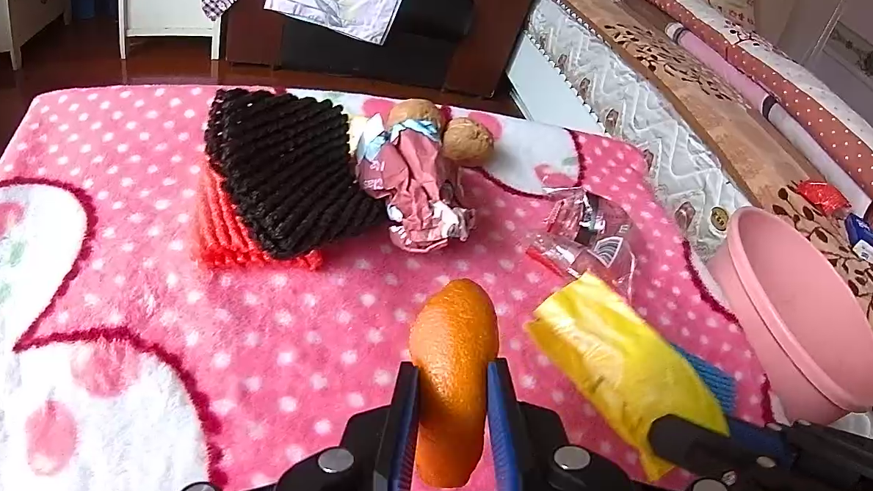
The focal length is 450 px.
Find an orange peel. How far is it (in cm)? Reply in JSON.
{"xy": [456, 344], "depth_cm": 12.2}
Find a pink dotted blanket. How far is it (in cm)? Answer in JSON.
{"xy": [129, 293], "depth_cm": 17.2}
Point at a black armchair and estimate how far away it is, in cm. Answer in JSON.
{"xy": [437, 9], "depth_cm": 118.6}
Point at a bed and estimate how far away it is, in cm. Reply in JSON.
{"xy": [716, 80], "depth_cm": 84.3}
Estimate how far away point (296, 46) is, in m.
1.21
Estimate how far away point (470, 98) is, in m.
1.45
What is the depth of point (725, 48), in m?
0.87
